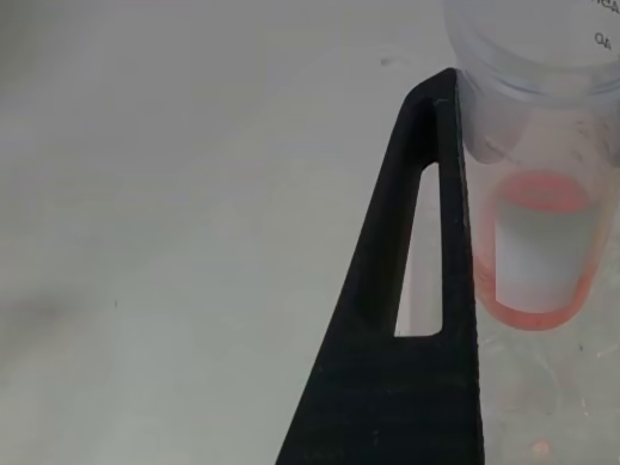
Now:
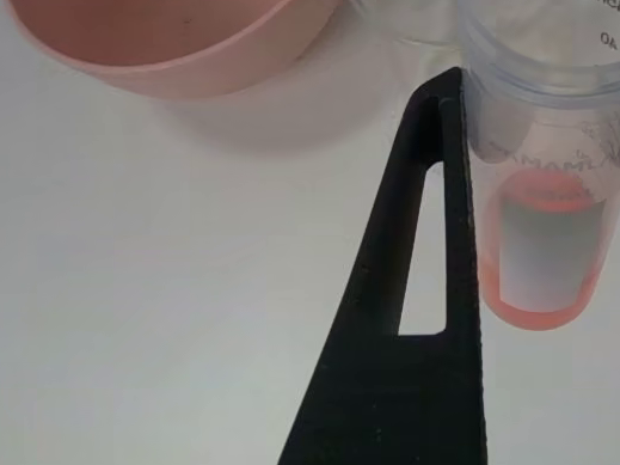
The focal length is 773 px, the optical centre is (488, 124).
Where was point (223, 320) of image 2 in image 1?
out of view
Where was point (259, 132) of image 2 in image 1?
out of view
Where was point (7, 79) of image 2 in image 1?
out of view
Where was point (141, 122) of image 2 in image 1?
out of view
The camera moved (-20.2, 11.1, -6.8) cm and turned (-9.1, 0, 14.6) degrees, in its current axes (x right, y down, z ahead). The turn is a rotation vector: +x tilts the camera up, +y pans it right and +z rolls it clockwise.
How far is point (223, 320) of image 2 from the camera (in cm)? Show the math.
Same point in image 1: out of view, so can't triangulate
Depth: about 33.0 cm
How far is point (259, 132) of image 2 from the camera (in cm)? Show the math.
Same point in image 1: out of view, so can't triangulate
Depth: about 36.9 cm
